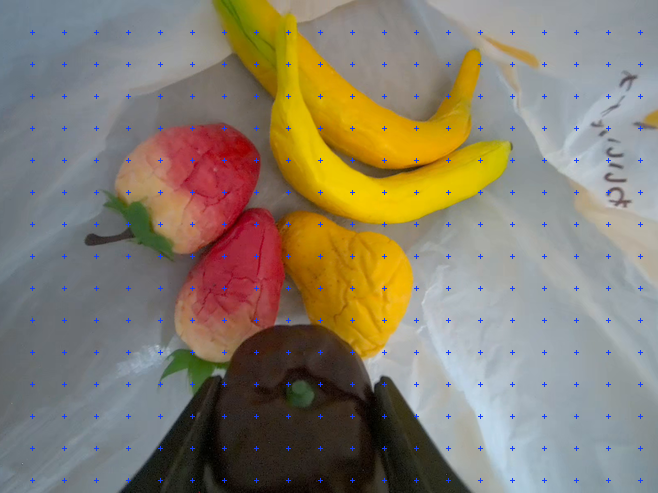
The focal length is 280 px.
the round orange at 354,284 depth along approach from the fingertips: 5 centimetres
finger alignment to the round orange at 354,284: right by 3 centimetres / up by 1 centimetre
